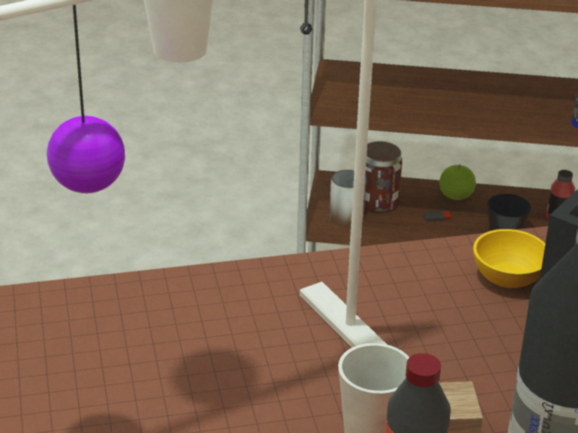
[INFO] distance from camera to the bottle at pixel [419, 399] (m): 1.10
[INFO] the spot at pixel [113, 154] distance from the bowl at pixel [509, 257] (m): 0.60
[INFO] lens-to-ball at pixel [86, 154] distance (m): 1.06
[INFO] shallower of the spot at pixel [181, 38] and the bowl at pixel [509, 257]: spot at pixel [181, 38]
